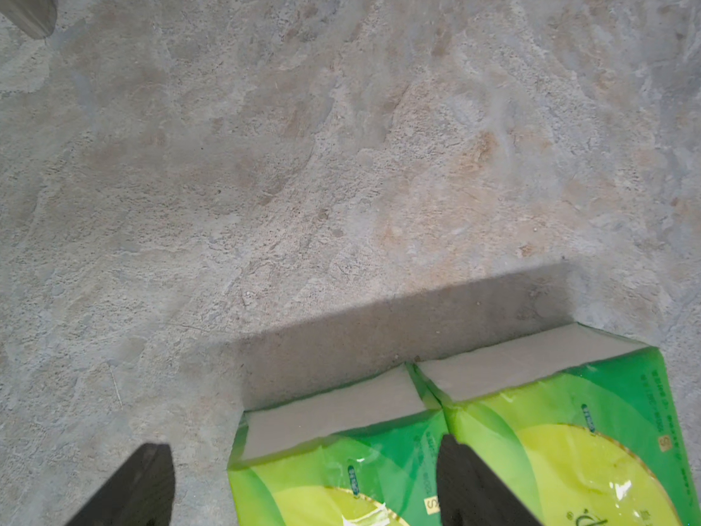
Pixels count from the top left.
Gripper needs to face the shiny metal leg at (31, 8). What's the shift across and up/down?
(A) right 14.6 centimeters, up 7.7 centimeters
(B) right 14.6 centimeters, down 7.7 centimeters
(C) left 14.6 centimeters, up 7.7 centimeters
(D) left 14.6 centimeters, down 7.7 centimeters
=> (C) left 14.6 centimeters, up 7.7 centimeters
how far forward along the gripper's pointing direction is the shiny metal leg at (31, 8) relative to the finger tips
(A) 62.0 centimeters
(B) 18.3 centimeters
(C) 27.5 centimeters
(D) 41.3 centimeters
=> (B) 18.3 centimeters
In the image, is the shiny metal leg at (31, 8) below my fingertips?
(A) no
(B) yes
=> (A) no
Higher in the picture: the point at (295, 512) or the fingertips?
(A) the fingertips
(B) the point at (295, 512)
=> (A) the fingertips
